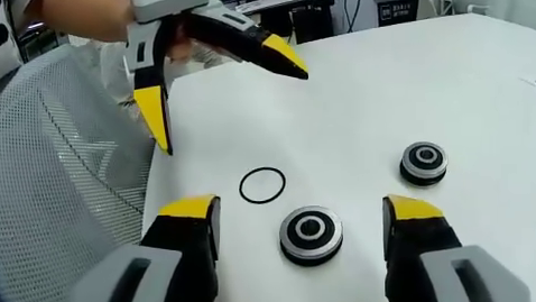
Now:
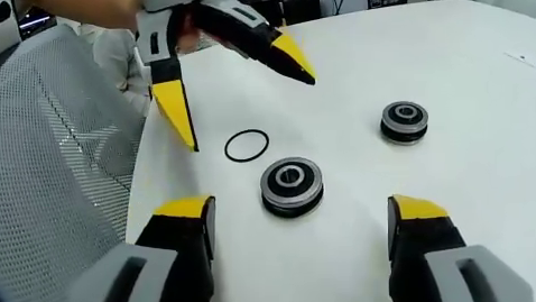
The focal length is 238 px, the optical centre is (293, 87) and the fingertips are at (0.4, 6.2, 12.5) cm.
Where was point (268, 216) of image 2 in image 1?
[288, 264]
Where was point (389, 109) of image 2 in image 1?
[409, 151]
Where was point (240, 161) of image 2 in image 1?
[256, 202]
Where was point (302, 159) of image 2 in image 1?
[321, 208]
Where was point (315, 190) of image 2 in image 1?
[335, 242]
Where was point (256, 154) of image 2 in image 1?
[272, 196]
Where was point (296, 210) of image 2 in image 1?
[316, 261]
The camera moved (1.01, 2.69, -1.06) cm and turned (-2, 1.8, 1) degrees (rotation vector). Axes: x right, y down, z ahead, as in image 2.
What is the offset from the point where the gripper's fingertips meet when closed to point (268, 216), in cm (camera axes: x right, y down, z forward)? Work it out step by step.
Same point in image 1: (288, 264)
Lens distortion: too large to triangulate
Estimated depth: about 14.1 cm
Right of the camera: about -1.6 cm
Down from the camera: about 8.5 cm
From the fingertips = (right, down, depth) - fingertips = (-1.6, 8.5, 14.1) - (0.4, 6.2, 12.5) = (-2.0, 2.3, 1.6) cm
Between the fingers? no
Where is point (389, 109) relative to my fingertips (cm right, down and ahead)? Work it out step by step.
Same point in image 1: (409, 151)
Lens distortion: too large to triangulate
Estimated depth: about 19.7 cm
Right of the camera: about 8.5 cm
Down from the camera: about 1.9 cm
From the fingertips = (right, down, depth) - fingertips = (8.5, 1.9, 19.7) - (0.4, 6.2, 12.5) = (8.1, -4.3, 7.2) cm
Between the fingers? no
